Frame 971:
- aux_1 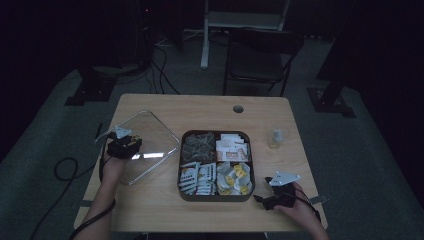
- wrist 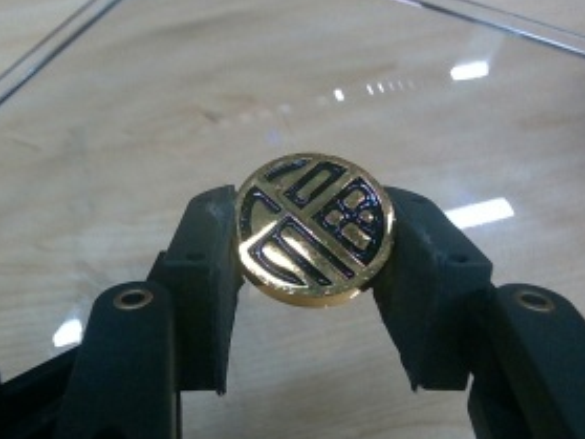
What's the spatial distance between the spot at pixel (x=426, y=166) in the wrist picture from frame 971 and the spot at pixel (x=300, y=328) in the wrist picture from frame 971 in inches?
3.4 inches
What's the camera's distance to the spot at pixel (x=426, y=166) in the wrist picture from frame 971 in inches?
7.6 inches
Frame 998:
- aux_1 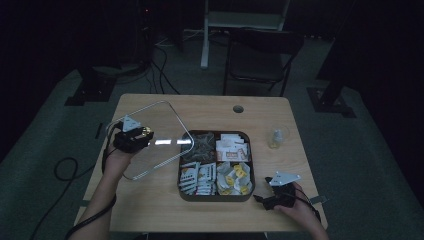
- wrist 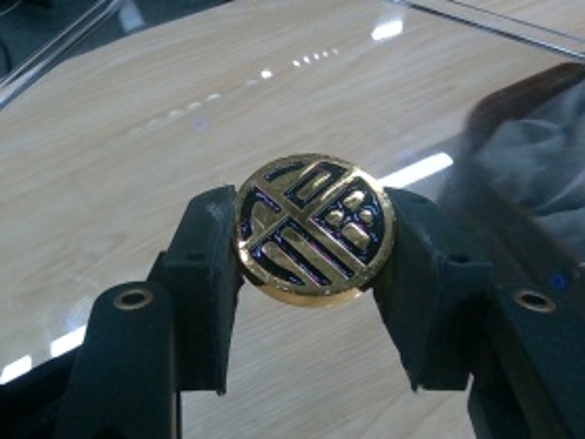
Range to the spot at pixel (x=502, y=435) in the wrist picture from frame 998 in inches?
2.6 inches
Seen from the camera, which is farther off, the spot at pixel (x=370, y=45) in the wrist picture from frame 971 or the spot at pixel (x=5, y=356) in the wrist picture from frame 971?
the spot at pixel (x=370, y=45) in the wrist picture from frame 971
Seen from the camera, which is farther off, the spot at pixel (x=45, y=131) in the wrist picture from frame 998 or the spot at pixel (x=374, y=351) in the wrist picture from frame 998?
the spot at pixel (x=45, y=131) in the wrist picture from frame 998
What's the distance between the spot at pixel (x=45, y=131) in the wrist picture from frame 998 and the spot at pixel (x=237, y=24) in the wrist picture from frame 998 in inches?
7.2 inches
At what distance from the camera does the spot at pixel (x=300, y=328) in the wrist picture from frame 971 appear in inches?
6.2 inches
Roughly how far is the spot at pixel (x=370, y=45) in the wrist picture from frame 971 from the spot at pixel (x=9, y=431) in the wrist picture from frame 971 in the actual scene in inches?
8.9 inches
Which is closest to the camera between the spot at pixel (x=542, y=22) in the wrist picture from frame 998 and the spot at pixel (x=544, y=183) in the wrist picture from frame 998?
the spot at pixel (x=544, y=183) in the wrist picture from frame 998
